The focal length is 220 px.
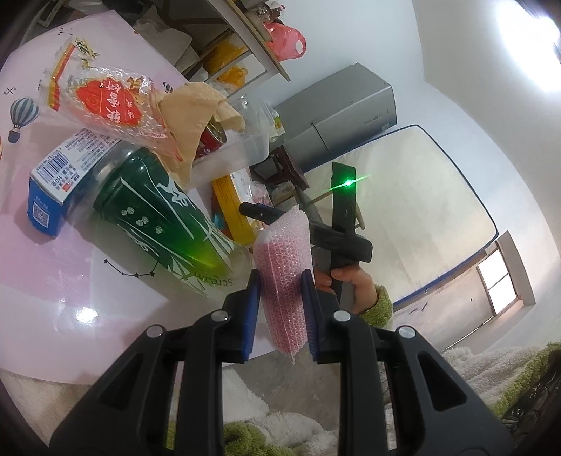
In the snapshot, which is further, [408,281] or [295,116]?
[295,116]

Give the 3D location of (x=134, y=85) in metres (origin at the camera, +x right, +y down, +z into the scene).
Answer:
(-0.180, -0.172, 0.178)

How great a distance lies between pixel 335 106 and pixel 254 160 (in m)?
1.975

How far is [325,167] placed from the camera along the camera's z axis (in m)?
2.156

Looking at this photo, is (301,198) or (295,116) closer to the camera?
(301,198)

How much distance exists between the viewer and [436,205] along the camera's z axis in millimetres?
1584

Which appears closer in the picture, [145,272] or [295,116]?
[145,272]

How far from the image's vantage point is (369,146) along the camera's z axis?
2.027 metres

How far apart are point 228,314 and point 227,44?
1.916 meters

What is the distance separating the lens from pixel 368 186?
6.199ft

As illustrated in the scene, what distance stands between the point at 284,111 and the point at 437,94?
222.8 centimetres

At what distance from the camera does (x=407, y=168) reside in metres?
1.794

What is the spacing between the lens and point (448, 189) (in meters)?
1.572

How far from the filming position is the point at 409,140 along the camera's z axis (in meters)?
1.885

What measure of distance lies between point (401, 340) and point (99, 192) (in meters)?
0.217

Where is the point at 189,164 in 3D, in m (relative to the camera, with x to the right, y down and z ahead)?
(-0.104, -0.068, 0.222)

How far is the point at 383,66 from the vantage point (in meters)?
1.919

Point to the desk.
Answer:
(53,274)
